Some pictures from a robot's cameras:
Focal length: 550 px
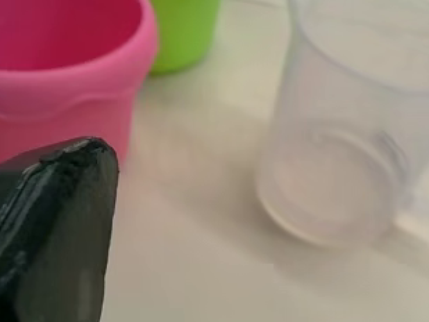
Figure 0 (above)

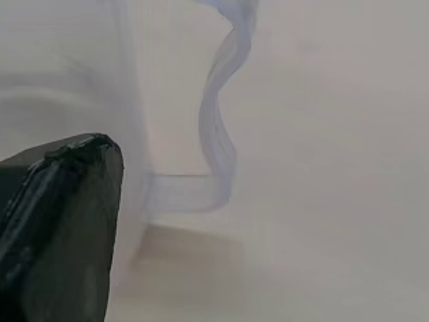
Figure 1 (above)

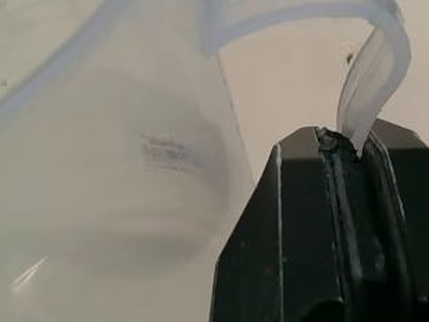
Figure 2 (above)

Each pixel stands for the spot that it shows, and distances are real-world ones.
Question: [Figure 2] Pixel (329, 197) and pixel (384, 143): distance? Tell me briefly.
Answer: distance from pixel (329, 197) to pixel (384, 143) is roughly 1.2 cm

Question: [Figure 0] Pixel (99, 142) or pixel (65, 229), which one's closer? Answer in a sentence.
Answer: Comparing pixel (65, 229) and pixel (99, 142), the smaller distance from the camera belongs to pixel (65, 229).

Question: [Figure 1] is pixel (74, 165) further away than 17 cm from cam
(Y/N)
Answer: N

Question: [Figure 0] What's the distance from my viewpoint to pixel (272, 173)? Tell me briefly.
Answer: Pixel (272, 173) appears at a camera distance of 27.5 cm.

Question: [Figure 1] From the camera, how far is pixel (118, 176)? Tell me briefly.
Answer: In camera coordinates, pixel (118, 176) has a depth of 10.1 cm.

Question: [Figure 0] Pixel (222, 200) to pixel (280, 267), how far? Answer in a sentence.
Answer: Pixel (280, 267) lies at a distance from pixel (222, 200) of about 4.7 cm.

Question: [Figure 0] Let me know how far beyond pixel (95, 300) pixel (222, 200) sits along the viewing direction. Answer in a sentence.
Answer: The additional distance from the camera to pixel (222, 200), beyond pixel (95, 300), is 19.8 cm.

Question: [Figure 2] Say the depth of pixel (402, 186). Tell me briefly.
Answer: Along the camera's viewing axis, pixel (402, 186) is 6.5 cm out.

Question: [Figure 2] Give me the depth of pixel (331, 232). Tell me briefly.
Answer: The range from the camera to pixel (331, 232) is 6.3 cm.

